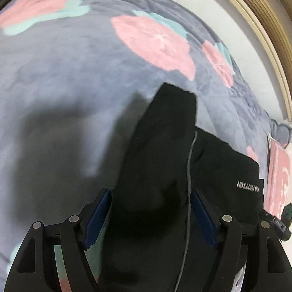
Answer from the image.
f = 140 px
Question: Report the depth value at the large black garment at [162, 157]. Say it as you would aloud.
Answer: Thirteen centimetres.

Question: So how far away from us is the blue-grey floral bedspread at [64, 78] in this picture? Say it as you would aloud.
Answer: Fourteen centimetres.

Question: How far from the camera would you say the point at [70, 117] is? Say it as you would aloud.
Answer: Fourteen centimetres.

